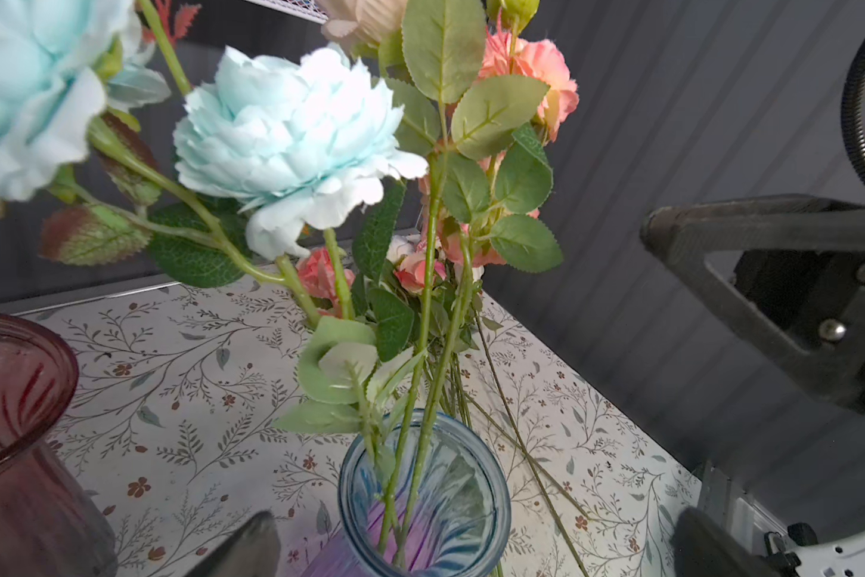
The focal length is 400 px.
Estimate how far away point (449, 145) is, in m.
0.21
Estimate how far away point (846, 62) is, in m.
0.51
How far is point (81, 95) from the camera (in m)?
0.09
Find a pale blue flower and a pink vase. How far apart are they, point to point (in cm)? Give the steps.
Pale blue flower: pixel (286, 134), depth ≈ 11.5 cm
Pink vase: pixel (8, 537), depth ≈ 20.3 cm
Gap in the image plane ≈ 24.1 cm
Depth gap = 20.3 - 11.5 = 8.8 cm
Distance = sqrt(gap in the image plane^2 + depth gap^2) = sqrt(24.1^2 + 8.8^2) = 25.7 cm
